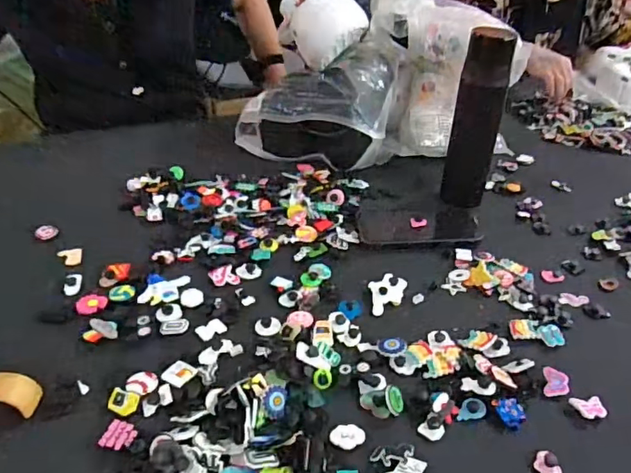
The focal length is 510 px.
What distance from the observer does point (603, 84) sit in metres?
1.04

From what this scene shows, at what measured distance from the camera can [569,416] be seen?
1.402 ft

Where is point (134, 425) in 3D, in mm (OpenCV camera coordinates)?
(-145, 153, 424)

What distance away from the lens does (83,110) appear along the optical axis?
1.09 meters

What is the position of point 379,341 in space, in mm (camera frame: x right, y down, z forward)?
(64, 106, 499)

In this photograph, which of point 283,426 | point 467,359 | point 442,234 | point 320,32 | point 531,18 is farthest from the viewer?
point 531,18

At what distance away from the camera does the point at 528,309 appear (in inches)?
21.29

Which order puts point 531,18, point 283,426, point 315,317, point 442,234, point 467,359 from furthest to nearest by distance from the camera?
1. point 531,18
2. point 442,234
3. point 315,317
4. point 467,359
5. point 283,426

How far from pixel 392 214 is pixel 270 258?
0.629 feet

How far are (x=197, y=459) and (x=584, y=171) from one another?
732mm

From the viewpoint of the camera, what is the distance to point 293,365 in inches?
18.10

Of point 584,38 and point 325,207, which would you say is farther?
point 584,38

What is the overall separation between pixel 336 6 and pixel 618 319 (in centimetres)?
55.4

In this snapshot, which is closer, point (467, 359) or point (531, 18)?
point (467, 359)

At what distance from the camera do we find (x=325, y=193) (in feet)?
2.31

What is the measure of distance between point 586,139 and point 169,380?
81.6cm

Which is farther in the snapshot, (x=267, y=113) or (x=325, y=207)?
(x=267, y=113)

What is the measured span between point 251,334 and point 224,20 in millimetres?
855

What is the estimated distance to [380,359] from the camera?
18.92 inches

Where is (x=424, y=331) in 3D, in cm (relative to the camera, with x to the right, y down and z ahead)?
(11.4, 10.0, 51.9)

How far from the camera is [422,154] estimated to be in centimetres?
81.1

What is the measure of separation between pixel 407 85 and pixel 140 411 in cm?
74.4

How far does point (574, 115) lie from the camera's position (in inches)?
37.51
